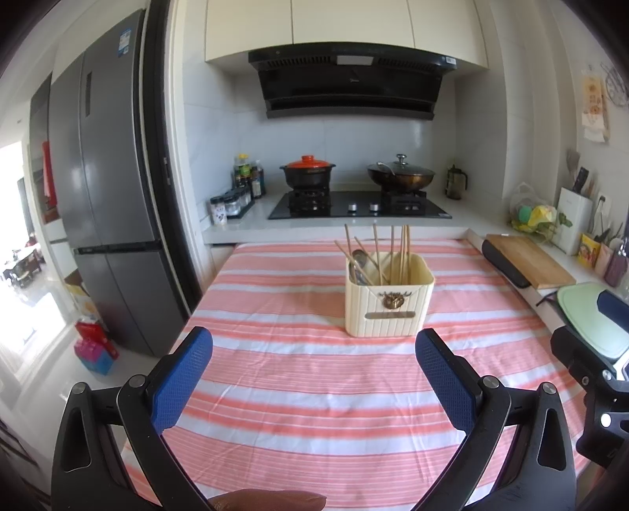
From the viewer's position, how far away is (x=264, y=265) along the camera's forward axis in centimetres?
72.4

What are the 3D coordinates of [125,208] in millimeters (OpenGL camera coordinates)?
(-769, 211, -766)

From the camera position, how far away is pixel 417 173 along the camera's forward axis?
90.1 cm

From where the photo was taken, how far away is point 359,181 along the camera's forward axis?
51.49 inches

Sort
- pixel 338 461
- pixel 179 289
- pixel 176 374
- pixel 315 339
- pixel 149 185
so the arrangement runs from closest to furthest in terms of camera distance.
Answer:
pixel 176 374, pixel 338 461, pixel 315 339, pixel 149 185, pixel 179 289

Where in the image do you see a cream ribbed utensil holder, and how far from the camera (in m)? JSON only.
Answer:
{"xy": [389, 304], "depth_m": 0.410}

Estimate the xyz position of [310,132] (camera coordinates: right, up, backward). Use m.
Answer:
(-0.012, 0.696, -1.195)

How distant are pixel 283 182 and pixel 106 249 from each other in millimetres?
1037

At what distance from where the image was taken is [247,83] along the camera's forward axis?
3.468ft

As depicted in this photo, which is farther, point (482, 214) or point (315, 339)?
point (482, 214)

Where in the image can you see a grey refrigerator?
(102, 177)

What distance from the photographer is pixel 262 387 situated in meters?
0.362

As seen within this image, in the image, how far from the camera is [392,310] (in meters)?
0.417

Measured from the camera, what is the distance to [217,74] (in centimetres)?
84.0

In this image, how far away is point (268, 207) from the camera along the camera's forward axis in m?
1.084

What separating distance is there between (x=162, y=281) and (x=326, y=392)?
2.906 ft

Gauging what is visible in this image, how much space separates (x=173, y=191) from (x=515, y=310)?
1.098 metres

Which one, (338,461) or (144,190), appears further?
(144,190)

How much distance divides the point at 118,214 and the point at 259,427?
3.266ft
